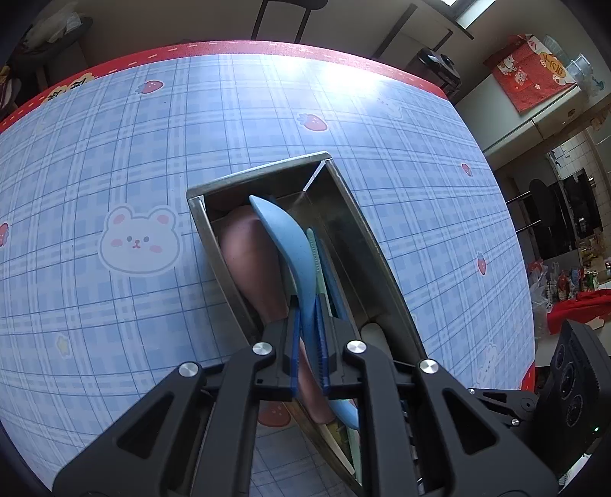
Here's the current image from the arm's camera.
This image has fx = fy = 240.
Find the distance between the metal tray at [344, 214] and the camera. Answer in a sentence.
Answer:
I'd say 155 mm.
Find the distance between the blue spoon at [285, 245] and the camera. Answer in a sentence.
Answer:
I'd say 107 mm.
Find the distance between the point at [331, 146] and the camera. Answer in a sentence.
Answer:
I'd say 212 mm.
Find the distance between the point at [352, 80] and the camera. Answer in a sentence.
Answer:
I'd say 266 mm.
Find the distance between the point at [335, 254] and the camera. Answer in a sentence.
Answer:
I'd say 180 mm.
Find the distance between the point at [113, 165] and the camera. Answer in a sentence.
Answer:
I'd say 138 mm.
